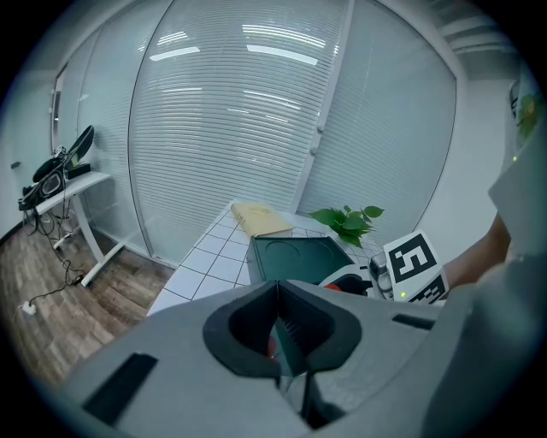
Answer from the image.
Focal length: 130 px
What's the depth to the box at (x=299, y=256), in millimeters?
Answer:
293 millimeters
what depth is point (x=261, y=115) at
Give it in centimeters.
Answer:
49.2 centimeters
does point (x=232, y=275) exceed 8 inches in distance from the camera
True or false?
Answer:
True
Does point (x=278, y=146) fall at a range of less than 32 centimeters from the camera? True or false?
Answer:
False
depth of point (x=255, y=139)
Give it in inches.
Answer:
21.4 inches
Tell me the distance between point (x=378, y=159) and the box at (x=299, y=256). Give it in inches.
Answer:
27.9 inches
